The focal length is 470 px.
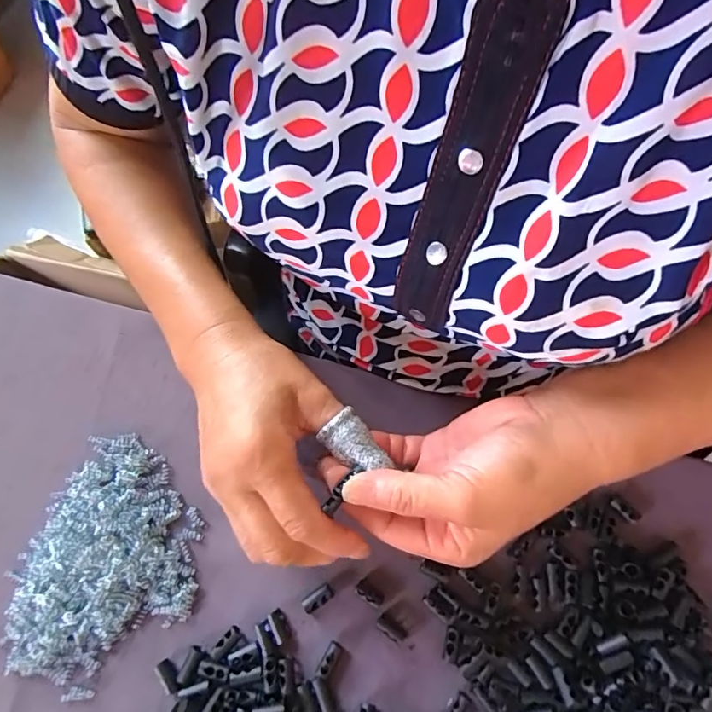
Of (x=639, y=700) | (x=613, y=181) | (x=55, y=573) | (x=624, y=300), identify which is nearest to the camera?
(x=613, y=181)

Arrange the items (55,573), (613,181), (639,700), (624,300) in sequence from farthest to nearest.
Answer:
(55,573)
(639,700)
(624,300)
(613,181)

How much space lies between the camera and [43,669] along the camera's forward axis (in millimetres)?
280

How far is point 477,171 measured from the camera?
195mm

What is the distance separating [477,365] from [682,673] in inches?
7.66

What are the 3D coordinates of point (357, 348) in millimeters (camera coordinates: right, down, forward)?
(1, -5, 333)

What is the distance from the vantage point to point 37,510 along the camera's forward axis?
1.074 feet

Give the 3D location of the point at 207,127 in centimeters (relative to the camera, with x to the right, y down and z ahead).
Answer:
(-7.6, -11.7, 24.3)

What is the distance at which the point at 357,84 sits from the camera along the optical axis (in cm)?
19.8

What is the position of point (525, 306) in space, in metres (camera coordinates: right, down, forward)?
(0.076, -0.022, 0.211)

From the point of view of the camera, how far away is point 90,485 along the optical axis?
313 mm

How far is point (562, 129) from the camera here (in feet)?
0.581

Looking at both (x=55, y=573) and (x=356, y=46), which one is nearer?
(x=356, y=46)

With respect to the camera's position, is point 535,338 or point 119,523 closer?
point 535,338

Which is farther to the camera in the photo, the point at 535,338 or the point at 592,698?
the point at 592,698

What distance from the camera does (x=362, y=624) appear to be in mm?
286

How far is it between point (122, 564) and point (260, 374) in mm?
152

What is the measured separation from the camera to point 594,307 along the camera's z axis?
0.203m

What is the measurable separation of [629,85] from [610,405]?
144mm

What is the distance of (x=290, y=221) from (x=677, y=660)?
0.311m

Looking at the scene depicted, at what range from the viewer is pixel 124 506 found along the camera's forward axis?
305 mm

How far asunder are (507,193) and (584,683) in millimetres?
262

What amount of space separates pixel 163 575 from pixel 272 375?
0.150 m
